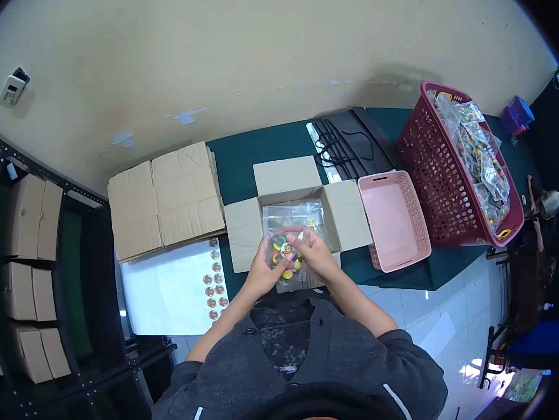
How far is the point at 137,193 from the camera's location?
1.966 ft

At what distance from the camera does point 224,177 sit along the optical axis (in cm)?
75.0

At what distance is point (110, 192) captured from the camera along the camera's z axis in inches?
23.45

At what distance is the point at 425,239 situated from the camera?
2.104 feet

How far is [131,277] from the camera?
2.021 feet

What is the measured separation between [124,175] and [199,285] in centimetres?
47.3

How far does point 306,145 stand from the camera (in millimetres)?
804

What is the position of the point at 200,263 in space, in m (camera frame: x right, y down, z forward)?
(-0.259, 0.175, 0.655)

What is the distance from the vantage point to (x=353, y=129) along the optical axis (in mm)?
764

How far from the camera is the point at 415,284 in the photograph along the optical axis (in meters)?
0.616

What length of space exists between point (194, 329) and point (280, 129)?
0.801 m

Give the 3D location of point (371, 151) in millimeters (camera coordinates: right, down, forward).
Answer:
(353, -222, 742)

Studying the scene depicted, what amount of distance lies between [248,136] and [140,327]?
0.842m

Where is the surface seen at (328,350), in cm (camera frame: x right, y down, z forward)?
(7.0, 18.9, 24.1)

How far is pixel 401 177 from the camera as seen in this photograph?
0.722 m

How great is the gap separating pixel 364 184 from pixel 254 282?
500mm

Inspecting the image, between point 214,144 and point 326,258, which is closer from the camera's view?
point 326,258

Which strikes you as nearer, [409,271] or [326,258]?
[326,258]

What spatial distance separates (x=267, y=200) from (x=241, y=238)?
0.141 metres

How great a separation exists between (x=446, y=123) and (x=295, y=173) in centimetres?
50.6
